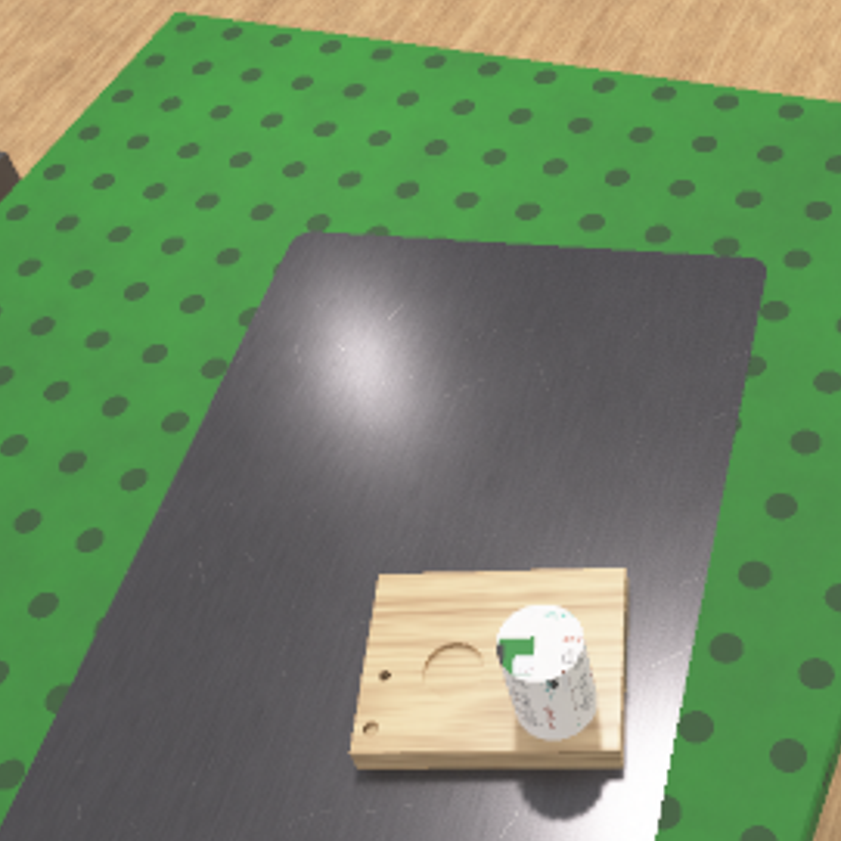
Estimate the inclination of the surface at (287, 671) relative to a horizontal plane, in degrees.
0
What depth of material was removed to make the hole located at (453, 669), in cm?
0.4
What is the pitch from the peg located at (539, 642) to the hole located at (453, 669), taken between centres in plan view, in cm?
5.8
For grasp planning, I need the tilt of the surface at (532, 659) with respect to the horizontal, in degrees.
0
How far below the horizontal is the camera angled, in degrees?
48
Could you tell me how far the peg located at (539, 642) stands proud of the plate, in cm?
5.7
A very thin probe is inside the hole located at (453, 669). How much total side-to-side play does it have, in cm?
3.2
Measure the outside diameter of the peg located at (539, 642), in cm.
4.2
